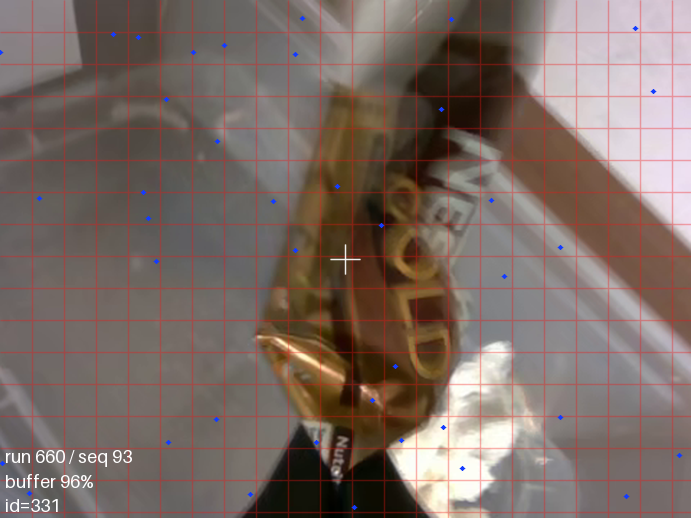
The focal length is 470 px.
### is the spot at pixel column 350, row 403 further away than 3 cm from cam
Yes.

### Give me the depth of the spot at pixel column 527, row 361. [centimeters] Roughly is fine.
I'd estimate 29 cm.

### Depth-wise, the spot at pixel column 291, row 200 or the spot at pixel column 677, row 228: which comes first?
The spot at pixel column 291, row 200 is nearer the lens.

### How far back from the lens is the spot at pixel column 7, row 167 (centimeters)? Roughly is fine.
Looks like 22 cm.

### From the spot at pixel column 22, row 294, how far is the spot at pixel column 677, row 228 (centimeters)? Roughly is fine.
About 46 cm apart.

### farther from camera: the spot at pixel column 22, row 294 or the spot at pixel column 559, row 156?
The spot at pixel column 559, row 156 is more distant.

